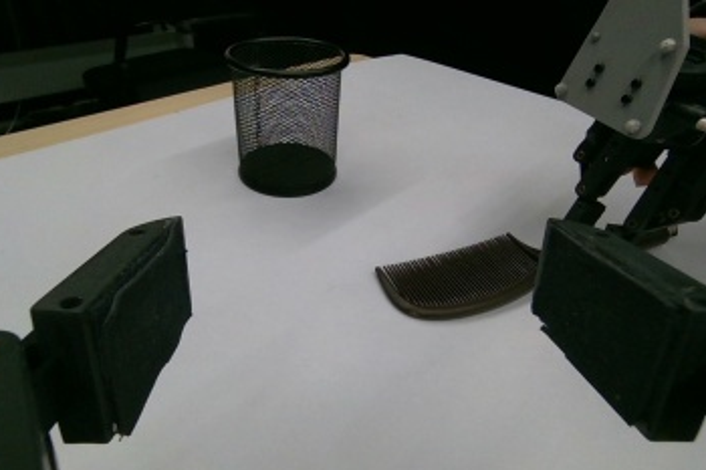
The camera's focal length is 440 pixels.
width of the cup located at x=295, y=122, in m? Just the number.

0.075

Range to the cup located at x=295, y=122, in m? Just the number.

0.312

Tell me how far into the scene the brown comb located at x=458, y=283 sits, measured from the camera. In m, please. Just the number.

0.279

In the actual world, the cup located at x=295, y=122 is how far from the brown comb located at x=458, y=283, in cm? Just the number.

15.8

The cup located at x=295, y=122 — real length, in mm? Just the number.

129

